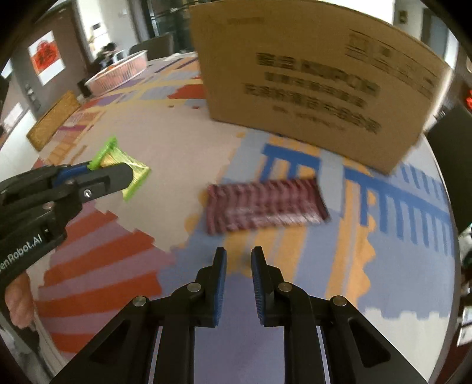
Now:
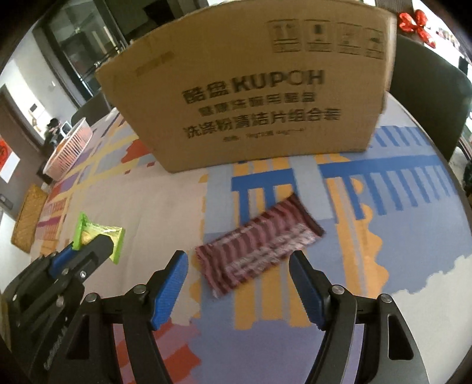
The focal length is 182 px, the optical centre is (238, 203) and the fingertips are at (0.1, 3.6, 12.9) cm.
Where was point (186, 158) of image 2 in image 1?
[234, 111]
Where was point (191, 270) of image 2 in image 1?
[194, 202]
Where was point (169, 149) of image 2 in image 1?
[224, 96]
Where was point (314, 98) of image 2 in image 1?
[362, 105]
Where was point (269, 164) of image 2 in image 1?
[302, 147]
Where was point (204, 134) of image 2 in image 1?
[258, 96]
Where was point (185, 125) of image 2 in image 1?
[247, 81]
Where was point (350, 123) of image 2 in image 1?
[384, 142]
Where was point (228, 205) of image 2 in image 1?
[253, 163]
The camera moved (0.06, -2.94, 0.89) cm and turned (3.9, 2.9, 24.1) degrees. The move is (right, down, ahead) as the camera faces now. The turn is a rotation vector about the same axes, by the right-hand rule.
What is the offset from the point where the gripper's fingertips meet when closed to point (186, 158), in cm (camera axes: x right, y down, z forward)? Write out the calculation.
Match in image 1: (234, 111)
Lens distortion: too large to triangulate
Estimated depth ≈ 17.9 cm
Right of the camera ≈ -5.4 cm
Down from the camera ≈ -4.7 cm
From the fingertips = (right, down, depth) - fingertips = (-5.4, -4.7, 17.9) - (0.1, 3.6, 12.9) = (-5.5, -8.3, 5.0) cm
Would the fingertips close on that exact spot? no
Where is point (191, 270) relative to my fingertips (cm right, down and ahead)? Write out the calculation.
Match in image 1: (194, 202)
Lens distortion: too large to triangulate
Estimated depth ≈ 14.2 cm
Right of the camera ≈ -4.0 cm
Down from the camera ≈ 5.6 cm
From the fingertips = (right, down, depth) - fingertips = (-4.0, 5.6, 14.2) - (0.1, 3.6, 12.9) = (-4.1, 2.0, 1.3) cm
Would the fingertips close on that exact spot? no
